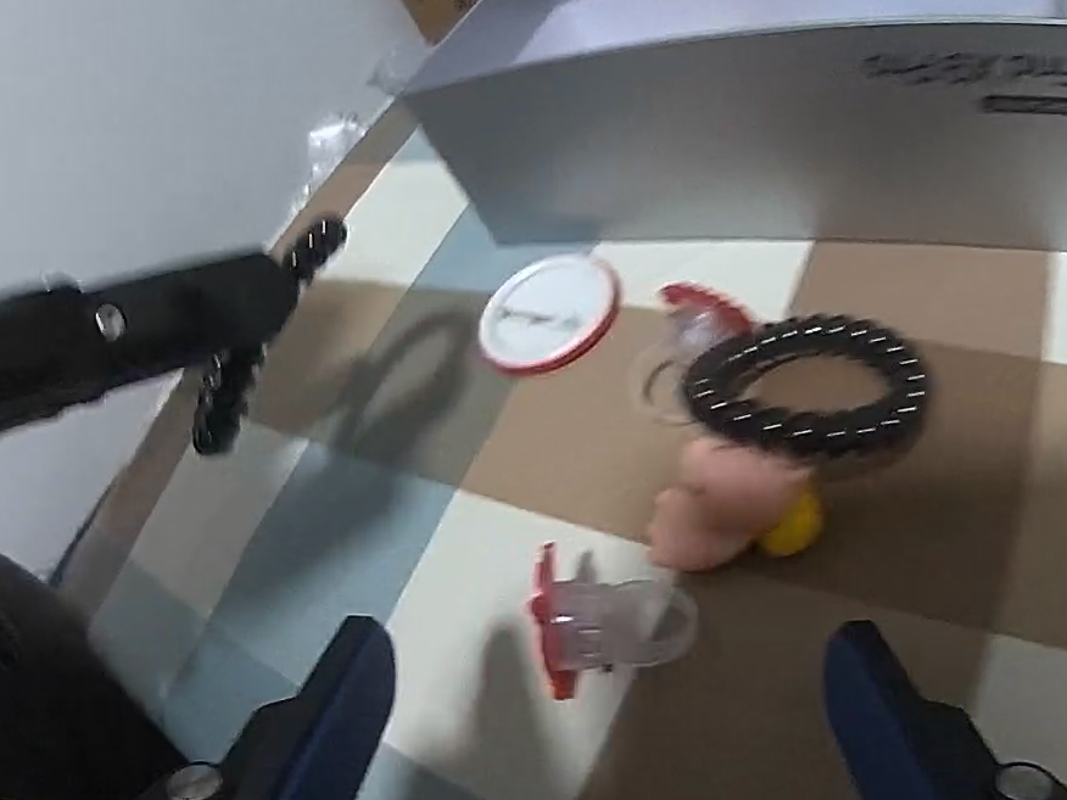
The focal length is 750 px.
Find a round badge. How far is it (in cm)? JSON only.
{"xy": [556, 306], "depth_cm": 20.6}
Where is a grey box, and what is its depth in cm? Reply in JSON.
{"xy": [900, 63], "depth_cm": 13.3}
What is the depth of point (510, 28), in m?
0.225
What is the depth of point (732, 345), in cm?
16.3
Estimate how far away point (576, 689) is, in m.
0.145
